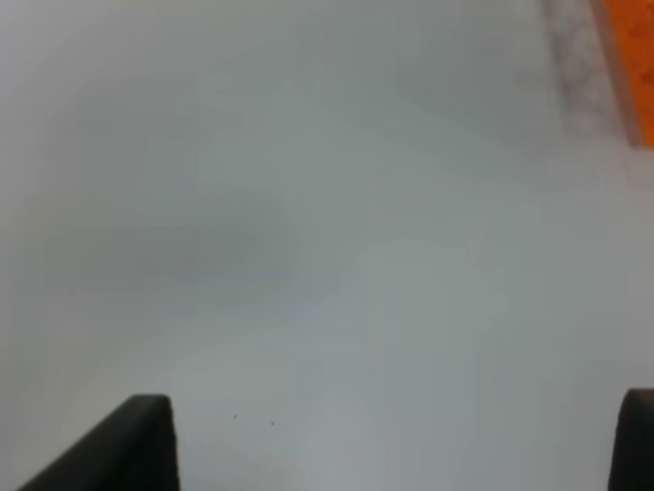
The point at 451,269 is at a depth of 15.9 inches.
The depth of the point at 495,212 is 16.5 inches.
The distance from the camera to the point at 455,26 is 19.3 inches.
